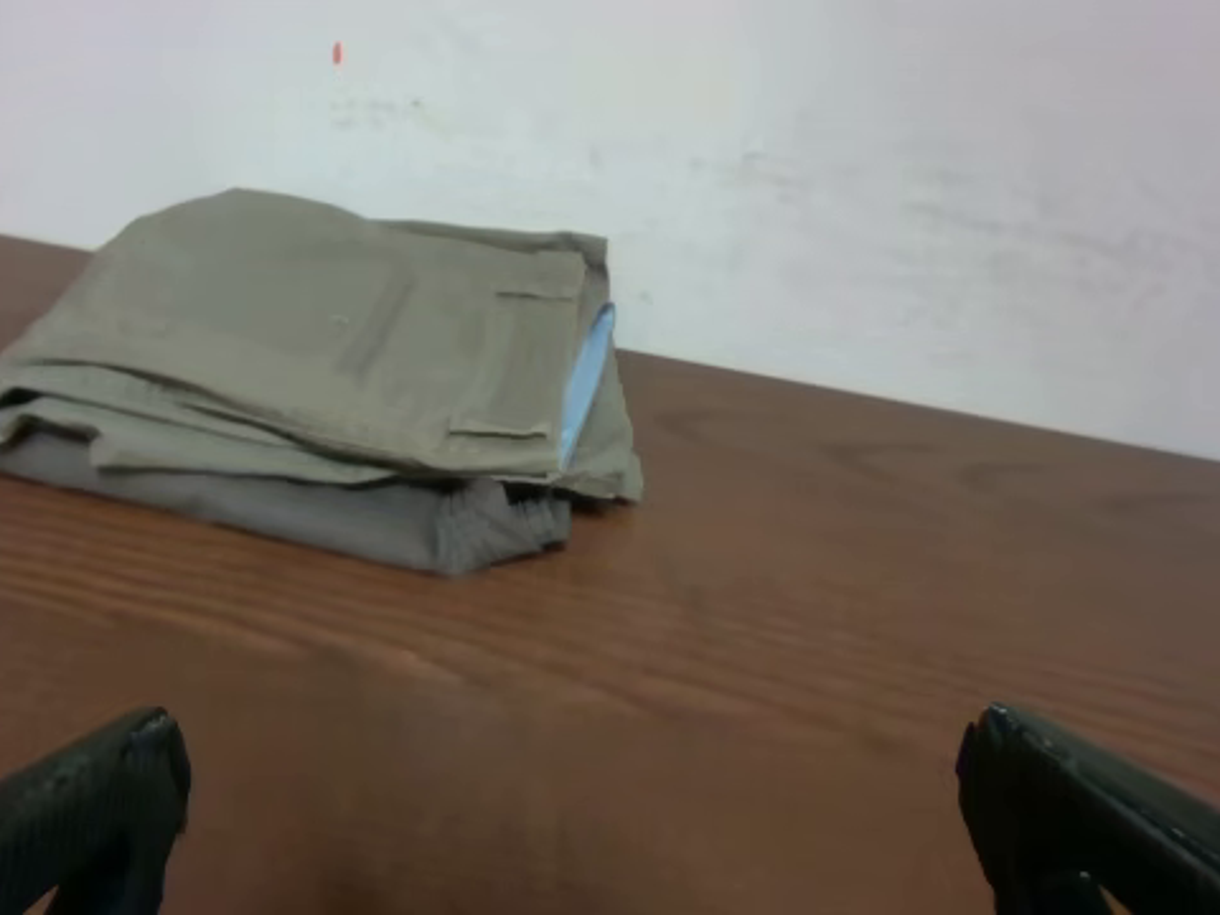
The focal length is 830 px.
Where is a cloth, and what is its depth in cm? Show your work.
Pixel: (446, 529)
Opposite edges: (16, 477), (564, 537)
Apparent size = sqrt((564 - 16)^2 + (537 - 477)^2) = 551 px
Real size ≈ 25.4 cm
Depth = focal length * real size / apparent size = 830 * 25.4 / 551 = 38.3 cm
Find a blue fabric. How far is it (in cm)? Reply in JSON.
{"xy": [598, 344], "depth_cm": 49.3}
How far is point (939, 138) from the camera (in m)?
0.532
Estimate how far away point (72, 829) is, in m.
0.075
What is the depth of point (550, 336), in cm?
48.0
